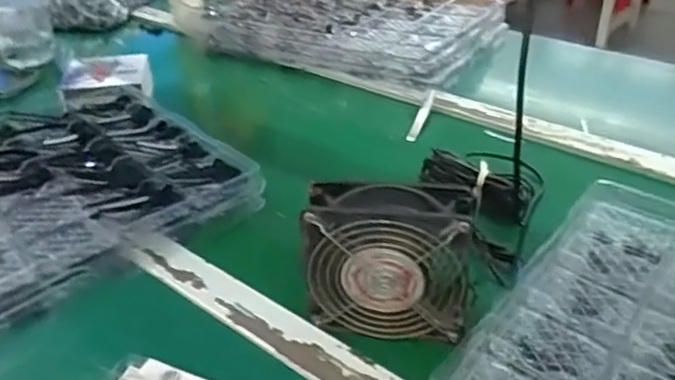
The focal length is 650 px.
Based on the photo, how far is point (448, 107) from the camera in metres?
0.856

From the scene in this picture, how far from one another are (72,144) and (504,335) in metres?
0.500

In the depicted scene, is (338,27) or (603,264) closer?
(603,264)

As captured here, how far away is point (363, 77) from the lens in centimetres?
94.4

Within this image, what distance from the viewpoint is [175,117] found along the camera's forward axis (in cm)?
75.9

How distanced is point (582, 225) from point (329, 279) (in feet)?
0.745

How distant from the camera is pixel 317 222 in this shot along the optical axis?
46.1cm

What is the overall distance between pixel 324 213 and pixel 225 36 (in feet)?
2.223

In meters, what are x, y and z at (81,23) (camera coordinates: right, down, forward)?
(-0.482, -0.313, 1.204)

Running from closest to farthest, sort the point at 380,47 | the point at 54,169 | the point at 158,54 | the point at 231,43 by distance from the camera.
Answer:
the point at 54,169, the point at 380,47, the point at 231,43, the point at 158,54

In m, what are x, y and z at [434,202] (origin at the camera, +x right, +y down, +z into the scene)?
(0.070, 0.009, 0.471)

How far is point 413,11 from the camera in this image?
43.07 inches

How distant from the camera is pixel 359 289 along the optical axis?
19.15 inches

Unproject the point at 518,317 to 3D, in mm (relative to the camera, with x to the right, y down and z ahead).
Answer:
(125, 88, 456)

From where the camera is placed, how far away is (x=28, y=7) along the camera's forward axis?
1053 mm

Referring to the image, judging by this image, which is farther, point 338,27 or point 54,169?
point 338,27

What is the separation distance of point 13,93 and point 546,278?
78.2cm

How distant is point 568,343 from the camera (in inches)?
17.33

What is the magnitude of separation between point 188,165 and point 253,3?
0.587m

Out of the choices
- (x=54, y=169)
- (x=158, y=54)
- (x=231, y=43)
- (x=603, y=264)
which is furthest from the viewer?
(x=158, y=54)

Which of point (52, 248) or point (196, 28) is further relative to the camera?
point (196, 28)

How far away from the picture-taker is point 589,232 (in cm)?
54.9

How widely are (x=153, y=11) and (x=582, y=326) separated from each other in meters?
1.029
